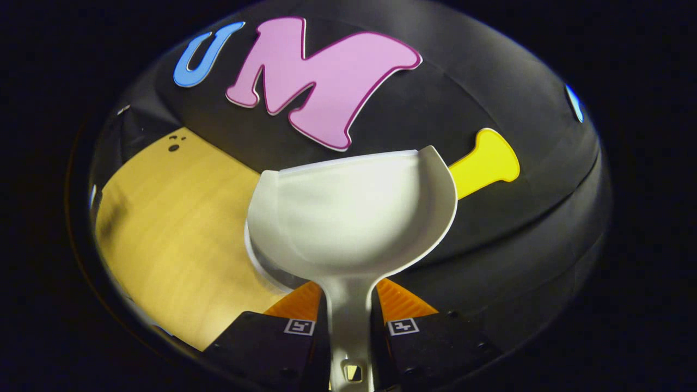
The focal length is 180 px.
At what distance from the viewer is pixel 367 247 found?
0.514 ft

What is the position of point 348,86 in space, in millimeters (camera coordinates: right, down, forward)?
(-2, -249, 268)

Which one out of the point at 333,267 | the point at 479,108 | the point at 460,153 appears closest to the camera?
the point at 333,267

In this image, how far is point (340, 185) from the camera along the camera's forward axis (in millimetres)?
181

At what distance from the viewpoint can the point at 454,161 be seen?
0.334 metres

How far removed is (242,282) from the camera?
318 mm

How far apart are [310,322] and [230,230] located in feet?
1.443

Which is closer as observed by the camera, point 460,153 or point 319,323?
point 319,323

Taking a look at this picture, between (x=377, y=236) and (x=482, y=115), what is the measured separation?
345 mm

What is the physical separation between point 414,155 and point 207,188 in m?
0.556

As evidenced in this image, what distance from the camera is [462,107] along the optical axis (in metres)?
0.239

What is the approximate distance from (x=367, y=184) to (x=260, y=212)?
11.6 cm

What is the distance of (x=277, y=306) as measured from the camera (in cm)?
8.3

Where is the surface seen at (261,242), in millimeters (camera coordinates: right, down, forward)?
(-78, 42, 137)

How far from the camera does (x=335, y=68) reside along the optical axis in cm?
24.0

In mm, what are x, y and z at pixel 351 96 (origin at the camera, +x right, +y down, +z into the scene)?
(4, -231, 283)

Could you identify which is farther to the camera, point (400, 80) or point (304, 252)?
point (400, 80)

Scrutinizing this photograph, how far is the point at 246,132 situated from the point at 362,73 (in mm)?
351

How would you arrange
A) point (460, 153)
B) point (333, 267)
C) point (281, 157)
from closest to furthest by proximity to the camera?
1. point (333, 267)
2. point (460, 153)
3. point (281, 157)

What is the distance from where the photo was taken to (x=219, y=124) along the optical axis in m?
0.381

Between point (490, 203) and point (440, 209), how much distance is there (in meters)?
0.376

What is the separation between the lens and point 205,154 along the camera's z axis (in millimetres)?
432
